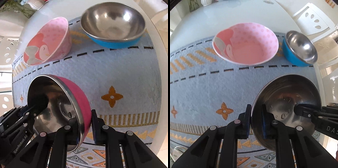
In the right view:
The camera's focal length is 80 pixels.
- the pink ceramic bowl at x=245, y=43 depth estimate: 214 millimetres
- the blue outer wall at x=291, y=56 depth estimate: 178 millimetres
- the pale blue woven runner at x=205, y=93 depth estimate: 177 millimetres
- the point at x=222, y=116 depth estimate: 171 millimetres
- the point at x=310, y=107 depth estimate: 108 millimetres
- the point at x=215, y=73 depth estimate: 190 millimetres
